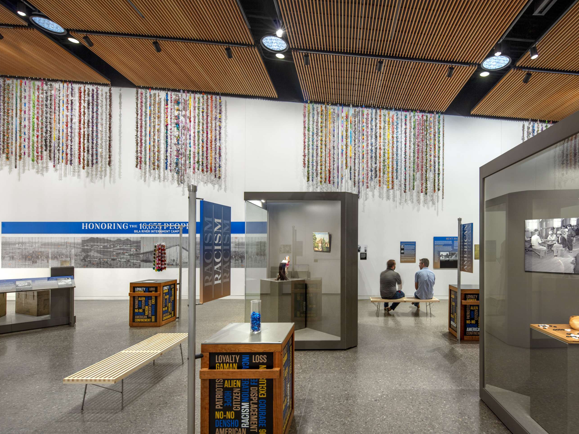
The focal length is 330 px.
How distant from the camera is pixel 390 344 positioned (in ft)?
17.0

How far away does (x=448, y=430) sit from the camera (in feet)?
9.07

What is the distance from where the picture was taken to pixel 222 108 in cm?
940

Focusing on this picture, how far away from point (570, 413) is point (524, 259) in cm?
115

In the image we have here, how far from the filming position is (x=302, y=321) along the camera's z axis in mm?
5523

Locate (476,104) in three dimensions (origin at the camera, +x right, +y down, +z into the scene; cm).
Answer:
(460, -276, 785)

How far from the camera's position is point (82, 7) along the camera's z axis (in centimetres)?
555

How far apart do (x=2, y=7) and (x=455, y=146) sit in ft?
32.6

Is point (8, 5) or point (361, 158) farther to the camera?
point (361, 158)

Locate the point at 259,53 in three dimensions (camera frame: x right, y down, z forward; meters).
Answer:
(-0.54, -3.10, 6.46)

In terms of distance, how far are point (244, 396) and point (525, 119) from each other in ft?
32.5

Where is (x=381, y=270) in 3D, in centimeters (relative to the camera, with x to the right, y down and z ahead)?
(256, 147, 896)

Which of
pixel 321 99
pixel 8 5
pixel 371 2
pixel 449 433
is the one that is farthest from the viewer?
pixel 321 99

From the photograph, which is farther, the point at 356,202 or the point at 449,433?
the point at 356,202

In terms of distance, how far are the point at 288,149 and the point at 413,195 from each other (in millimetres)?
3679

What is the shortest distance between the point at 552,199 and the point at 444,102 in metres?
6.26

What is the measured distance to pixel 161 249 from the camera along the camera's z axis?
7639mm

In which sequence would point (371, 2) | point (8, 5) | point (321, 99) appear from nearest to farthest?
1. point (371, 2)
2. point (8, 5)
3. point (321, 99)

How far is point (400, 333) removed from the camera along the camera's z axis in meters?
5.78

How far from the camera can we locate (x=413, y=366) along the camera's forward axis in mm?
4230

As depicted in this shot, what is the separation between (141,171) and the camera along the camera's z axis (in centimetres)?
953

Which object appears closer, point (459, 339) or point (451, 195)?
point (459, 339)

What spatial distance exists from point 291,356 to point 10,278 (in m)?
10.3
